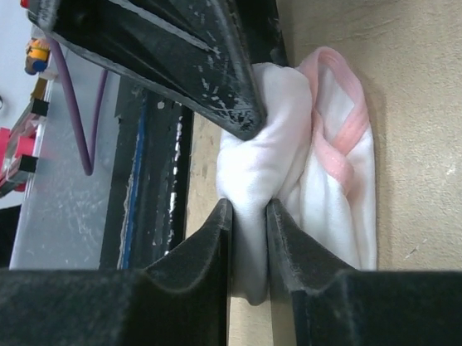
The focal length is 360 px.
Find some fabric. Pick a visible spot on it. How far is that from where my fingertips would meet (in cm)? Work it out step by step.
Where the fingertips would meet: pixel (251, 205), depth ~ 15.0 cm
Fabric: pixel (303, 164), depth ~ 14.6 cm
Ahead = object depth - fingertip depth = 14.6 - 15.0 = -0.4 cm
Right of the fingertips ~ 2.1 cm
Down from the fingertips ~ -1.7 cm
Total distance = sqrt(ahead**2 + right**2 + down**2) = sqrt((-0.4)**2 + 2.1**2 + (-1.7)**2) = 2.7 cm
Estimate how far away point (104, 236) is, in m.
0.312
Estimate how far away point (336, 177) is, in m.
0.131
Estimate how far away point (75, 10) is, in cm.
12.2
